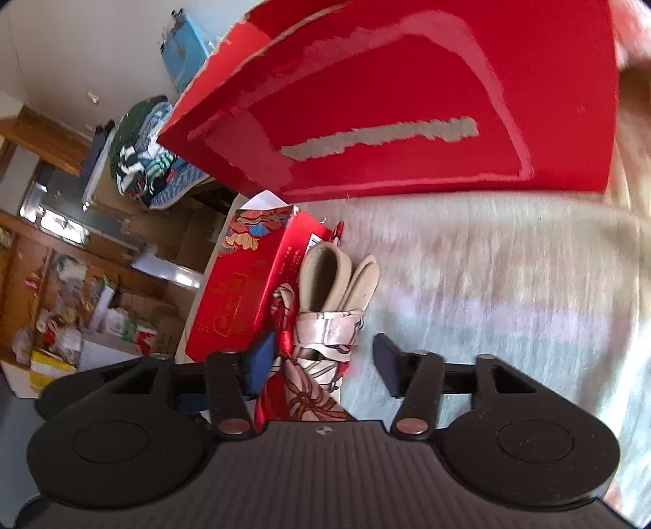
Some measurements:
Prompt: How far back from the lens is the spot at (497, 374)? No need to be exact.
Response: Depth: 7 centimeters.

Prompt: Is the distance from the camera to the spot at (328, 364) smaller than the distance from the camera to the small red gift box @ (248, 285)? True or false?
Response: True

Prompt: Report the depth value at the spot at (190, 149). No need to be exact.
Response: 21 centimeters, roughly.

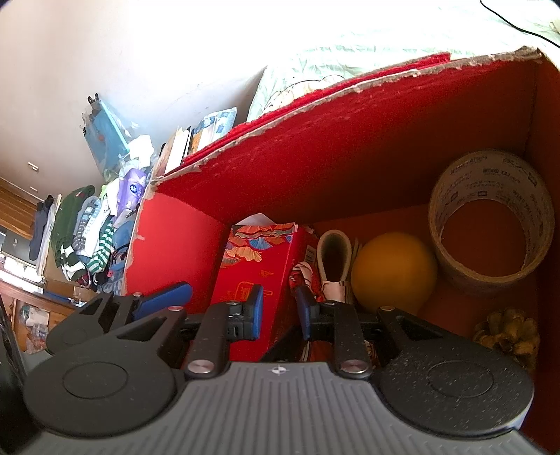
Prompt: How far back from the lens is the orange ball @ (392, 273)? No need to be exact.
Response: Depth: 14 centimeters.

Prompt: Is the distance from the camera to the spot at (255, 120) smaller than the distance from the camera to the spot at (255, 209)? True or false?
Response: True

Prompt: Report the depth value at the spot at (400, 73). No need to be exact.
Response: 10 centimeters, roughly.

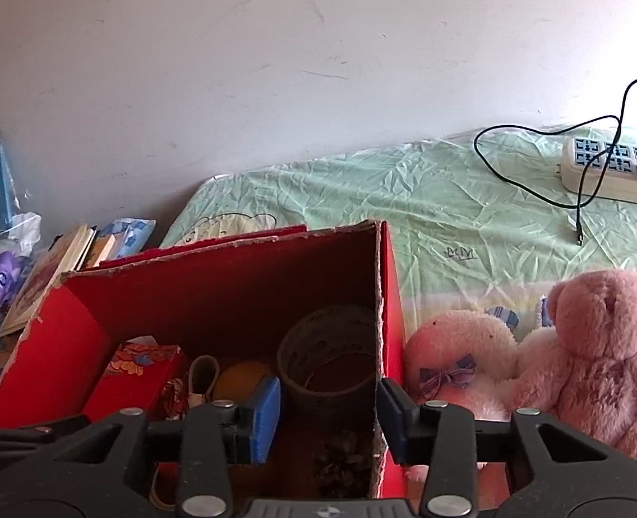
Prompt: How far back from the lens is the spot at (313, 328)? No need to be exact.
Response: Depth: 32 centimeters.

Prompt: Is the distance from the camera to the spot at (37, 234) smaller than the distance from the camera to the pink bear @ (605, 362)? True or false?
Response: False

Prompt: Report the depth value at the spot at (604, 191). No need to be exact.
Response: 40 centimeters, roughly.

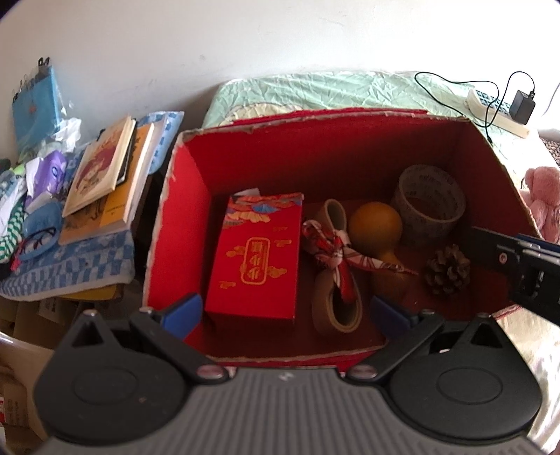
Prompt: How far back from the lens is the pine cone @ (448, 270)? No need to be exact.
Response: Depth: 22 centimeters.

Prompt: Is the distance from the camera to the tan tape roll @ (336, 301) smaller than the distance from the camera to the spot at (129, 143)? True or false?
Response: True

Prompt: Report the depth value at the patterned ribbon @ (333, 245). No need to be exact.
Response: 23 centimeters, roughly.

